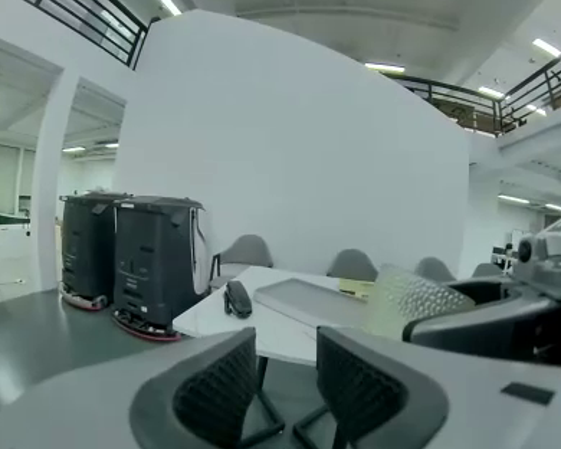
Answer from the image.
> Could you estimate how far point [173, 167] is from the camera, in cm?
approx. 219.5 cm
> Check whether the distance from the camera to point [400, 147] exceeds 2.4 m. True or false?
false
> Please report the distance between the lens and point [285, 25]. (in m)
approx. 4.400 m
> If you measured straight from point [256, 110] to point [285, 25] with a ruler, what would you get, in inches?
approx. 184.6 in
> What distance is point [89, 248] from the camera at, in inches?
approx. 61.5 in
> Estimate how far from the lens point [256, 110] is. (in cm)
approx. 198.3 cm
